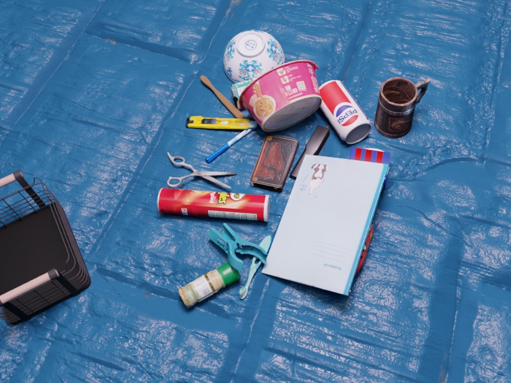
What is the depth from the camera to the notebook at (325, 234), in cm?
105.4
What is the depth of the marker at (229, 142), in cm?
121.9
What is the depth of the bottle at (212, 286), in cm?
103.5
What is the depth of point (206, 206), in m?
1.091
